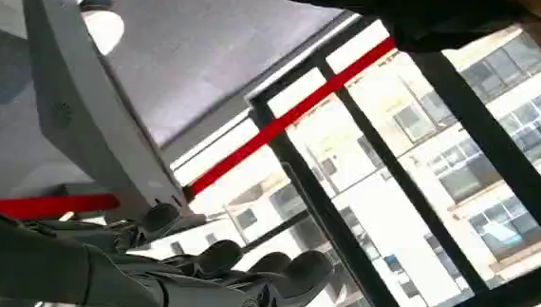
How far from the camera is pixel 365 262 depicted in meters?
3.214

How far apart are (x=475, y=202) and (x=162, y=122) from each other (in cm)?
230.6

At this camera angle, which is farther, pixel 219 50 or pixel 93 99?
pixel 219 50

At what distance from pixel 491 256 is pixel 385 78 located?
1457mm

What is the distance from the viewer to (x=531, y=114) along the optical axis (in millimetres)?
2953

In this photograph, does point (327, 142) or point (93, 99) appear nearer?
point (93, 99)

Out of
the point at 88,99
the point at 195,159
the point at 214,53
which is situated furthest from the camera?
the point at 195,159

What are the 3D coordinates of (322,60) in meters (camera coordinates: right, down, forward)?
(0.406, -0.752, 3.409)

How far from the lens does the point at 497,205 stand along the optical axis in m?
3.001

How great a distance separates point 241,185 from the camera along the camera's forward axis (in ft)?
11.878

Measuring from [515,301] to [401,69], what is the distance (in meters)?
1.755

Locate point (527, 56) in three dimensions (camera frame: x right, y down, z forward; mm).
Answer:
(1705, -648, 2972)

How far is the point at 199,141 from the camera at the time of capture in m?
3.473

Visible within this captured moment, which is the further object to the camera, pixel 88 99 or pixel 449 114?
pixel 449 114

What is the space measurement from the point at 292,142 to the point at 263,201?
0.571 meters

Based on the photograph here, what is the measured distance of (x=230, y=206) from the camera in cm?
364.4

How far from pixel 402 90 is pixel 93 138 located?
260.7 cm

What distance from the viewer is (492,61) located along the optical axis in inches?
119.46

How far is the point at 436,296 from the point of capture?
10.085ft

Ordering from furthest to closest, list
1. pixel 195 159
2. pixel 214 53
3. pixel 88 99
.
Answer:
pixel 195 159 → pixel 214 53 → pixel 88 99

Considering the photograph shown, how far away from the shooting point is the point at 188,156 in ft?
11.839

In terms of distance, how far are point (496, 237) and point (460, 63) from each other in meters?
1.232

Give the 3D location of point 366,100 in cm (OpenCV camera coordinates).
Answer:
(73.8, -41.4, 332.7)
